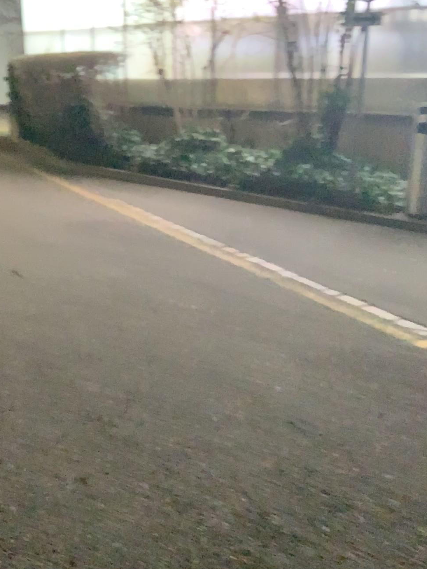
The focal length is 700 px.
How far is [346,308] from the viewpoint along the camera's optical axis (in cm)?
466

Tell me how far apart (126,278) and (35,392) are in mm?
1807

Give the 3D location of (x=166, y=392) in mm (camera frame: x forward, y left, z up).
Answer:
(3282, 224, -515)

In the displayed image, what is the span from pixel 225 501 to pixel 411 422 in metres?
1.11

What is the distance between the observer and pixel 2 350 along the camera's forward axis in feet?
12.0

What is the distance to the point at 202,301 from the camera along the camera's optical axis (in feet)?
15.0

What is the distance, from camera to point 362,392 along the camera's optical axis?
3.44 meters

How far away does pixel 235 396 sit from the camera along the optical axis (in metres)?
3.30

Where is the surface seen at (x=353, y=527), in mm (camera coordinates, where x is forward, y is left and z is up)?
(2375, -478, -831)

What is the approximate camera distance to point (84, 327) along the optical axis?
402 centimetres

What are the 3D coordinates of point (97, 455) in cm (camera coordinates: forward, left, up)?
(272, 46, -68)

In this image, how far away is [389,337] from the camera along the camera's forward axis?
13.8 feet

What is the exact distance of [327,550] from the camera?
2.25 m

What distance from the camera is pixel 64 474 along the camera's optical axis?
101 inches
